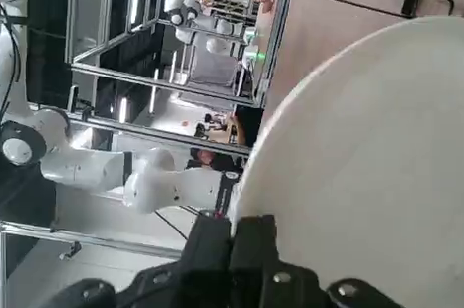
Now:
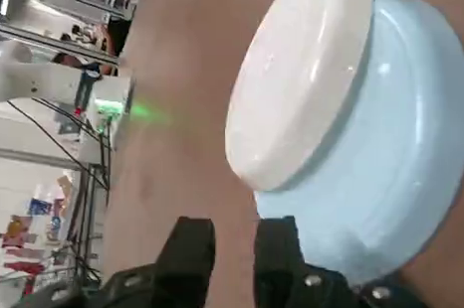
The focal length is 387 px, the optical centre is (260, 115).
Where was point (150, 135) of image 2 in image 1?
hidden
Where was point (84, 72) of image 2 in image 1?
[223, 174]
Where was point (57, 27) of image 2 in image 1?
[192, 117]
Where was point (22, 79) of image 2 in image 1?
[166, 188]
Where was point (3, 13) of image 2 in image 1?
[150, 112]
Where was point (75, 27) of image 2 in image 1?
[207, 116]
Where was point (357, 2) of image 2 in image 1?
out of view
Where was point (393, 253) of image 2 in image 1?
out of view
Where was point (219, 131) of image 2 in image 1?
out of view
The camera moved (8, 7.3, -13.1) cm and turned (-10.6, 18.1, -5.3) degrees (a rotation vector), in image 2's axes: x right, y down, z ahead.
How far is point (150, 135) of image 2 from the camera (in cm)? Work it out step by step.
In image 1: hidden, so can't triangulate
Depth by eye ≈ 79.2 cm
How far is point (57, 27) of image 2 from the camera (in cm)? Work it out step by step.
In image 1: (192, 117)
Lens distortion: small
Without the rotation = (192, 117) rotated by (10.6, -18.1, 5.3) degrees = (54, 27)
Disparity in x = 54 - 57 = -3 px, too small to triangulate
Depth by eye ≈ 612.4 cm
